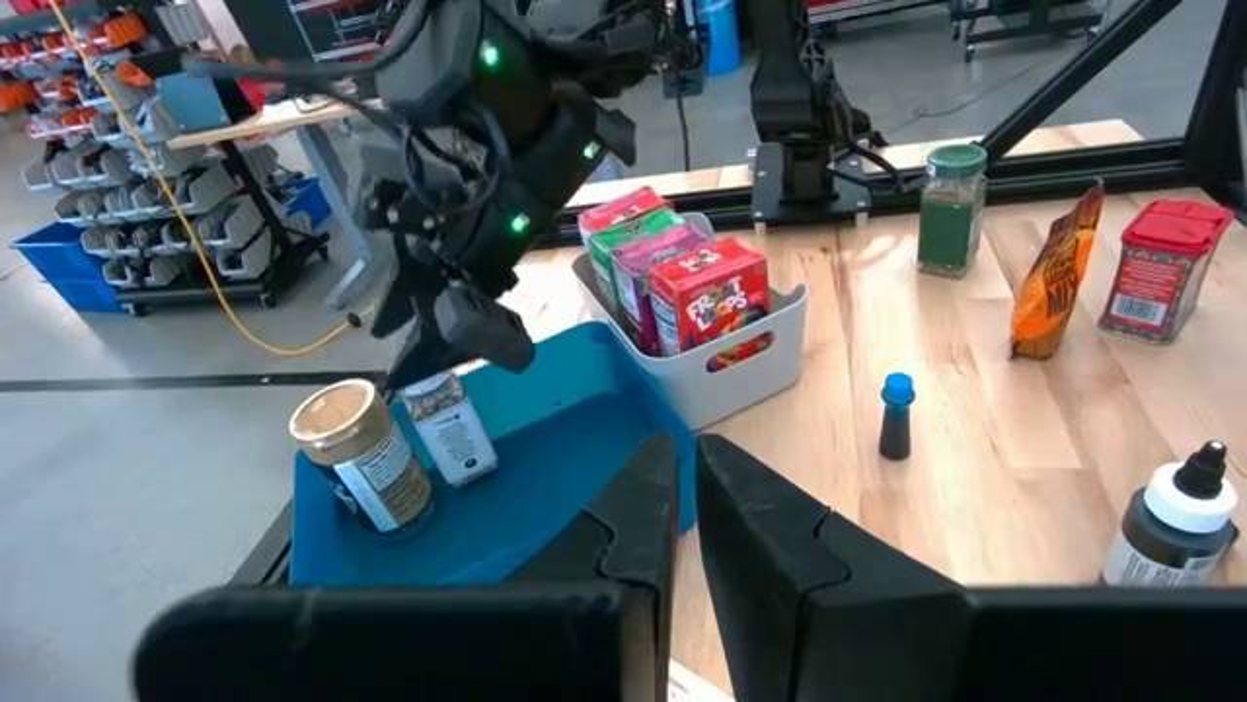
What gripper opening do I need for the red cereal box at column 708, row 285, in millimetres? 82mm
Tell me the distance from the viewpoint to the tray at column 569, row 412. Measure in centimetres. 53.5cm
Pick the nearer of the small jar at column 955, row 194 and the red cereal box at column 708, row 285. the red cereal box
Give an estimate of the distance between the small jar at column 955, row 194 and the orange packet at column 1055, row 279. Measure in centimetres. 12.4cm
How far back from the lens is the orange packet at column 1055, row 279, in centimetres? 43.3cm
